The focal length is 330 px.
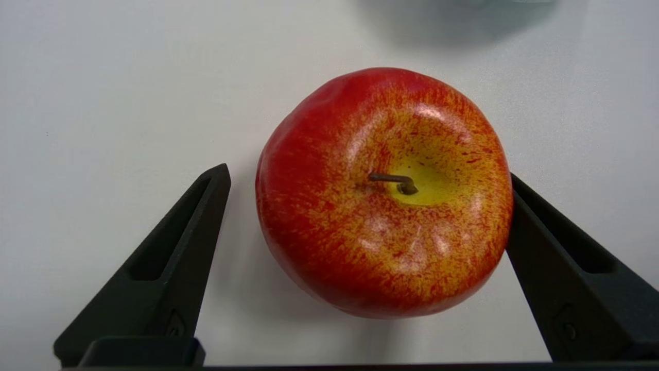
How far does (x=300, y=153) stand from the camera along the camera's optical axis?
0.271 feet

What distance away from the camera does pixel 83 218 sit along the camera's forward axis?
13.2 cm

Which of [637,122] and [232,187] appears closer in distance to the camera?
[232,187]

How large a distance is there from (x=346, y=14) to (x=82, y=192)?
147 mm

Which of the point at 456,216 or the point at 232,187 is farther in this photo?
the point at 232,187

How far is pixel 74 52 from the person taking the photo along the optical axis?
0.471 feet

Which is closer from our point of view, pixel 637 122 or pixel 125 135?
pixel 125 135

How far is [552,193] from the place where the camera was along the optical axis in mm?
172

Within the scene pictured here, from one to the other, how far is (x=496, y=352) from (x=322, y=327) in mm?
82

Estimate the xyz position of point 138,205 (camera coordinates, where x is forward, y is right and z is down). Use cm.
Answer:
(13.7, -8.1, 0.6)

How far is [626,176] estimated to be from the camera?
0.596 feet

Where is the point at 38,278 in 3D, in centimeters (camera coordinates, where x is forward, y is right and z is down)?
(12.6, -11.3, 3.4)

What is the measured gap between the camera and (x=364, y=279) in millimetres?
81

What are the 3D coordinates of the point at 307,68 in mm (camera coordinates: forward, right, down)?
(161, -13, -59)

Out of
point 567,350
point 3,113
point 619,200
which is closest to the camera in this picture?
point 567,350

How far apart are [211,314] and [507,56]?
0.647 feet

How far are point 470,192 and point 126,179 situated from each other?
13.3cm

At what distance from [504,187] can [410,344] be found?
90 mm

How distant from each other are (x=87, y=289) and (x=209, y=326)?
0.161 ft

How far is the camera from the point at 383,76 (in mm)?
90

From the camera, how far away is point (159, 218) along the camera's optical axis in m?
0.138

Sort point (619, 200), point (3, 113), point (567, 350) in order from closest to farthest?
point (567, 350) < point (3, 113) < point (619, 200)

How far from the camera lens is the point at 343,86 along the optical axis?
3.49 inches
